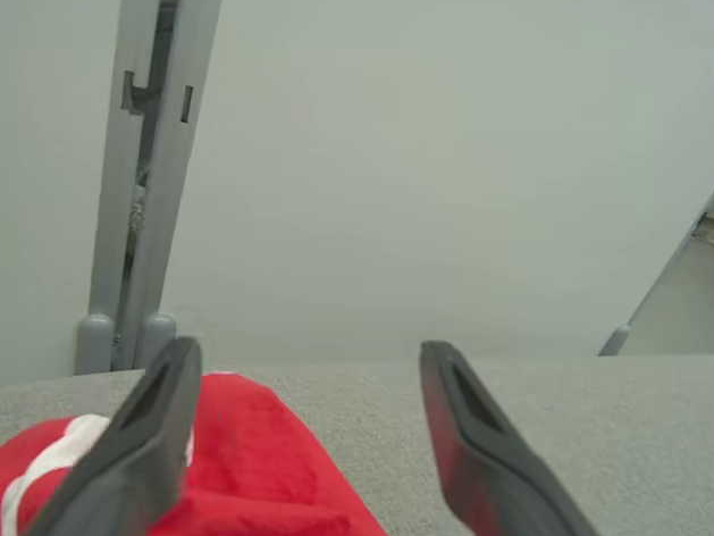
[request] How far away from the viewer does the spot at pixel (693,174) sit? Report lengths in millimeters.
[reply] 993 millimetres
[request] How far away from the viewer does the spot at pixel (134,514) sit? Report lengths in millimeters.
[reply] 74 millimetres
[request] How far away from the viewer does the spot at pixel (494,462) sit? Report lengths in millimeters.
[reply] 81 millimetres
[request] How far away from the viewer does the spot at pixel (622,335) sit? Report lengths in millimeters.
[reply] 1155 millimetres
